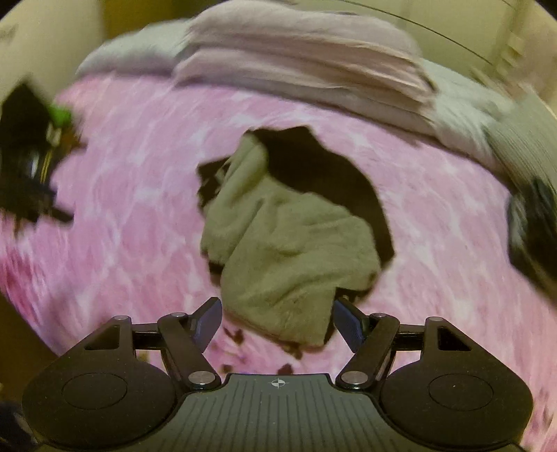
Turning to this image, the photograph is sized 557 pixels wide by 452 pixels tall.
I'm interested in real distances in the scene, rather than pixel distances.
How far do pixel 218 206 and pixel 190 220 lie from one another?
7.3 cm

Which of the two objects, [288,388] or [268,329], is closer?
[288,388]

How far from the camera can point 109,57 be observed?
2.260ft

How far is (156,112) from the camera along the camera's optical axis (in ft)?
2.00

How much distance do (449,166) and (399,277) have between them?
42.6cm

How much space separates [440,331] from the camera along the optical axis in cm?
7.4

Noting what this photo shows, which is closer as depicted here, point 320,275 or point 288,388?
point 288,388

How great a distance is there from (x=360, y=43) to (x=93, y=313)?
78.7cm

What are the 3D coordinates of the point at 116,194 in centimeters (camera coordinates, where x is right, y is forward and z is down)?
(-30.8, 43.3, -8.5)

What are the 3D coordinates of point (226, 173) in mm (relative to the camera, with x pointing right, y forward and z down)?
(-85, 440, -114)

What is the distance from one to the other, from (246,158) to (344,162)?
0.564ft

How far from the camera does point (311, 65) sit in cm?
57.6

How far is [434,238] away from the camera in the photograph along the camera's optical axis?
1.427 ft

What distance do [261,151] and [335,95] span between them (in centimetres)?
34.6

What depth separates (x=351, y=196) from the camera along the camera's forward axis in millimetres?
402

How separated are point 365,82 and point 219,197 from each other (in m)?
0.51

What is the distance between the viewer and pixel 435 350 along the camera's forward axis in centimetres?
6.1

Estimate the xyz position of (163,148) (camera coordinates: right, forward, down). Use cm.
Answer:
(-24.8, 51.9, -20.1)

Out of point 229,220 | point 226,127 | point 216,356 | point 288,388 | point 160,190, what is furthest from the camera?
point 226,127

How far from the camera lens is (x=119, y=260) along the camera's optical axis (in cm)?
35.9

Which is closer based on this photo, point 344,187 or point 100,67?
point 344,187

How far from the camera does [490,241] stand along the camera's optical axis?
442 millimetres

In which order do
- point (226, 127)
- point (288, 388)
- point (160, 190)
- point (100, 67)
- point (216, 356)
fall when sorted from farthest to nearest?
point (100, 67) > point (226, 127) > point (160, 190) > point (216, 356) > point (288, 388)
